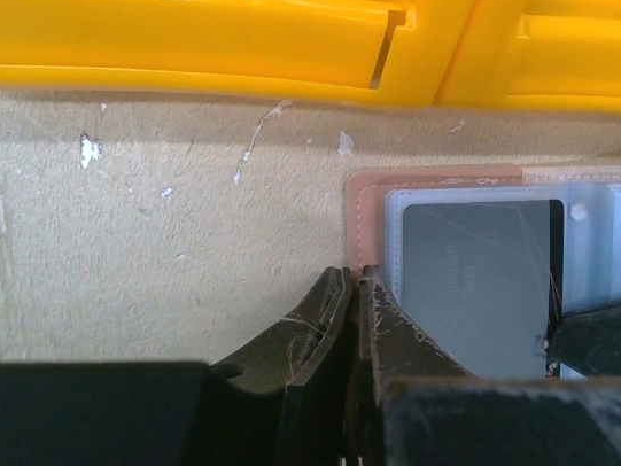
Could you estimate how far the grey card is from the fingertips of the gripper?
1. 8.8 centimeters
2. 4.0 centimeters
3. 19.3 centimeters
2
